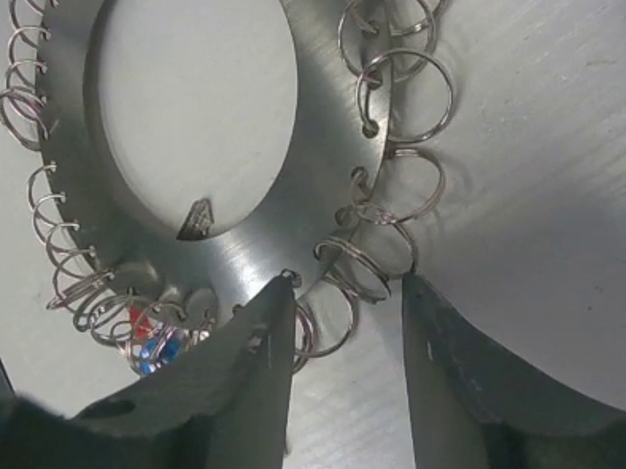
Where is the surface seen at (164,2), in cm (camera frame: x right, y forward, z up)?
(-4.5, 18.8, 7.0)

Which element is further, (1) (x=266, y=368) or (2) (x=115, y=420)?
(1) (x=266, y=368)

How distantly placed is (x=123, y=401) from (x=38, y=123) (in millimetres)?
173

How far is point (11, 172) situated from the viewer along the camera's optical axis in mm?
244

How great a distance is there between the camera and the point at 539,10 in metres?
0.127

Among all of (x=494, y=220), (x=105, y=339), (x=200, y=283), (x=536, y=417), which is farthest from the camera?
(x=105, y=339)

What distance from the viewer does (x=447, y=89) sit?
0.461 feet

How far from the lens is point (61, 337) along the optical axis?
0.239 meters

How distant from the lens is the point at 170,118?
192 mm

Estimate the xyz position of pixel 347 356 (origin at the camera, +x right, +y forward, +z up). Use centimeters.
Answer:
(0.9, 16.6, -3.3)

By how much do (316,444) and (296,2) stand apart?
121 millimetres

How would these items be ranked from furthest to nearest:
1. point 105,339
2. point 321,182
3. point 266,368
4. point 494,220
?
point 105,339 > point 321,182 > point 494,220 > point 266,368

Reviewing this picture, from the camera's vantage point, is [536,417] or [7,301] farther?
[7,301]

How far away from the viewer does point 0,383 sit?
0.273m

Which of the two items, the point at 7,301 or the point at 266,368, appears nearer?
the point at 266,368

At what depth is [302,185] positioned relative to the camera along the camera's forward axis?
0.545ft

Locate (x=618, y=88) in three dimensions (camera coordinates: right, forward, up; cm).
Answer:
(6.2, 12.0, 2.9)

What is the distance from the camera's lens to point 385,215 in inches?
6.07

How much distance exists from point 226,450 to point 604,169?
93mm

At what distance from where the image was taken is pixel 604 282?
0.415ft

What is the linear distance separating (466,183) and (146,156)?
0.107m

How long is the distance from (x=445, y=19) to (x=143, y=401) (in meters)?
0.105

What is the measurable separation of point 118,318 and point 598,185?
15.8 centimetres
